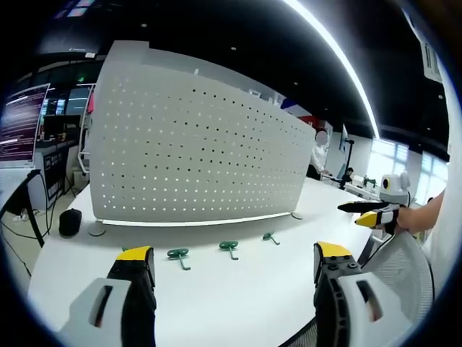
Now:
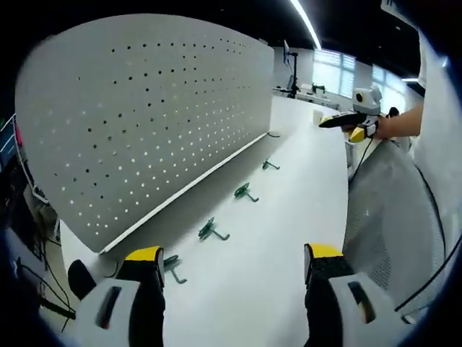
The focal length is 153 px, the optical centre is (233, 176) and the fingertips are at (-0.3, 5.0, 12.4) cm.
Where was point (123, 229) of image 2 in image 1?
[124, 219]
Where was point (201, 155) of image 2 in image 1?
[220, 204]
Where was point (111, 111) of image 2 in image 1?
[167, 139]
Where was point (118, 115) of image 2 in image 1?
[170, 144]
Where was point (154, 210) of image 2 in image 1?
[153, 223]
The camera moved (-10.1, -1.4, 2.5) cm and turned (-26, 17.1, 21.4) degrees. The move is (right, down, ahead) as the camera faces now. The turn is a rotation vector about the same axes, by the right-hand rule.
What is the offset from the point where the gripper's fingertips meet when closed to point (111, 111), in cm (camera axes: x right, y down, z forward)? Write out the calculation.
Same point in image 1: (167, 139)
Lens distortion: too large to triangulate
Depth ≈ 14.8 cm
Right of the camera ≈ -17.0 cm
Down from the camera ≈ -9.0 cm
Offset = (right, down, depth) - fingertips = (-17.0, -9.0, 14.8) - (-0.3, 5.0, 12.4) = (-16.7, -14.0, 2.4) cm
Is that point where the fingertips would close? no
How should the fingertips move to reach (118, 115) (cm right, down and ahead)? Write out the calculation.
Same point in image 1: (170, 144)
Lens distortion: too large to triangulate
Depth ≈ 16.0 cm
Right of the camera ≈ -16.3 cm
Down from the camera ≈ -8.7 cm
Offset = (right, down, depth) - fingertips = (-16.3, -8.7, 16.0) - (-0.3, 5.0, 12.4) = (-16.0, -13.7, 3.6) cm
Is that point where the fingertips would close? no
